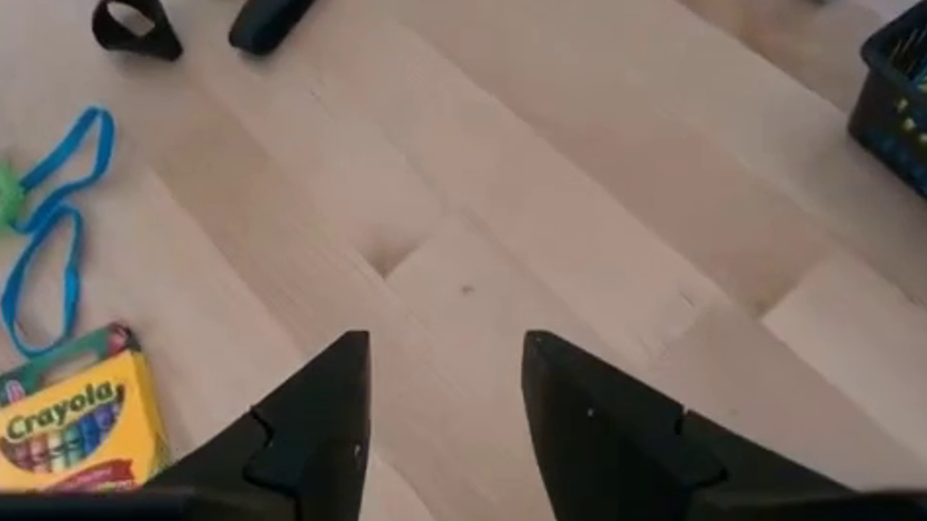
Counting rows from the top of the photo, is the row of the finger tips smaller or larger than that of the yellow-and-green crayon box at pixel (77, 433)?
Smaller.
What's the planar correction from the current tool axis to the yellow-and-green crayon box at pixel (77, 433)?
Left 0.144 m, down 0.109 m.
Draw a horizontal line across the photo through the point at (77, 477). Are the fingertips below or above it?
Above.
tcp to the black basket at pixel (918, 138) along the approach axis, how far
Around 0.127 m.
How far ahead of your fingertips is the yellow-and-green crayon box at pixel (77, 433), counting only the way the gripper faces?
Around 0.126 m.
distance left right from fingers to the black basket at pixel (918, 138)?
Right 0.174 m.
